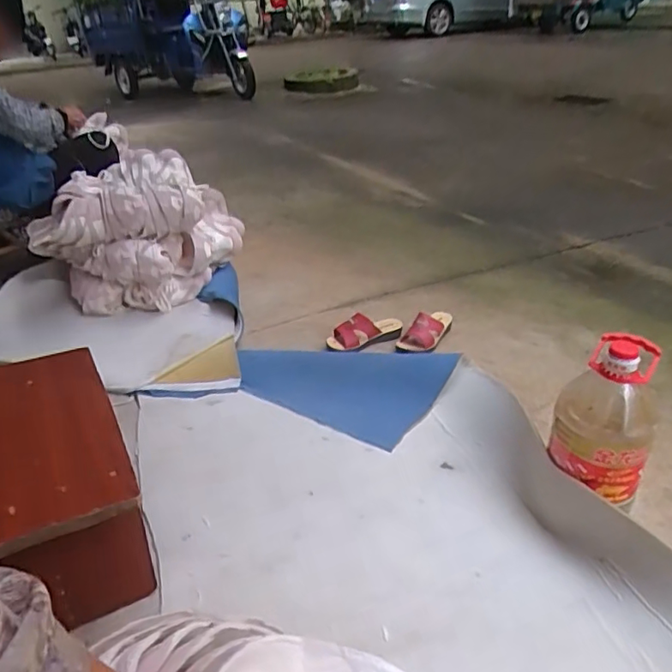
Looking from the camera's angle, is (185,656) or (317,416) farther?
(317,416)

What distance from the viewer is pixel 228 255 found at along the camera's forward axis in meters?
1.756

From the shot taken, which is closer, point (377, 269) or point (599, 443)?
point (599, 443)

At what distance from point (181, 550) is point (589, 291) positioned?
1.338m

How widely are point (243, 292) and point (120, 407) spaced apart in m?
0.549

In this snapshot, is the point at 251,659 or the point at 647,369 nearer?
the point at 251,659

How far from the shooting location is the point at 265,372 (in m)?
1.388

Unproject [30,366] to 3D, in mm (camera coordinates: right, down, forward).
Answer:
(-545, 54, 998)

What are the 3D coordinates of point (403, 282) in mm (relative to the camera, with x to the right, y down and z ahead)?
(211, -168, 1751)

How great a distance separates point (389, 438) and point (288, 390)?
0.914ft

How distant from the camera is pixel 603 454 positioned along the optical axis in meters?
0.847

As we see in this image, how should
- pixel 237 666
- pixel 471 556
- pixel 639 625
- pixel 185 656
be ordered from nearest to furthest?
pixel 237 666, pixel 185 656, pixel 639 625, pixel 471 556

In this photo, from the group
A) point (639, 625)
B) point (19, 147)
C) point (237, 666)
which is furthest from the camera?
point (19, 147)

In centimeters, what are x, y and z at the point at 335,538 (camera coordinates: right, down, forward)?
(-0.1, 34.7, 95.8)

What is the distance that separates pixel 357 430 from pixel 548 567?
499 mm

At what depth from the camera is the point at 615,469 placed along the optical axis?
85.9cm

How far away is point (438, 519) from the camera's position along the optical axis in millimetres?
989

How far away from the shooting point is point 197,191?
1.660 metres

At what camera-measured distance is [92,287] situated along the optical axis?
1607mm

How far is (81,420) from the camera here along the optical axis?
844mm

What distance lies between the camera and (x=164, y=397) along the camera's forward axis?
132.1 cm

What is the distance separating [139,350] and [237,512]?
0.655 m

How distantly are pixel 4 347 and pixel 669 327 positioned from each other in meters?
1.793
